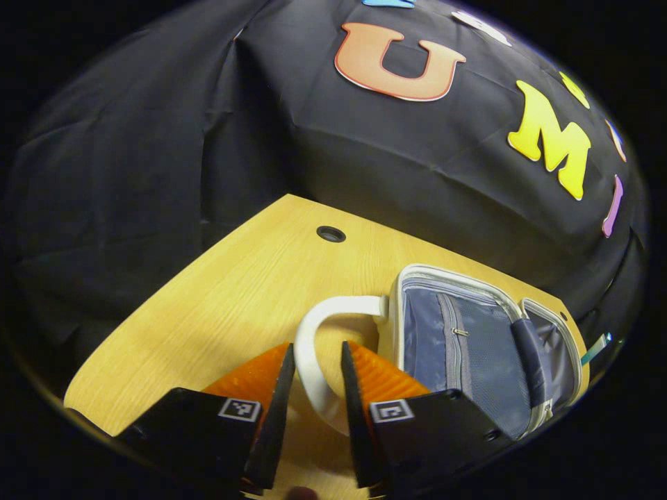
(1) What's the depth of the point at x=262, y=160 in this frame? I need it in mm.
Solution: 460
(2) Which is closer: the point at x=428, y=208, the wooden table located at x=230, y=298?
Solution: wooden table located at x=230, y=298
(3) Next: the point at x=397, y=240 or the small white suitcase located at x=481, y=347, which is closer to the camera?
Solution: small white suitcase located at x=481, y=347
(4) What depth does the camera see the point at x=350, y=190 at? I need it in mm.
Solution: 466
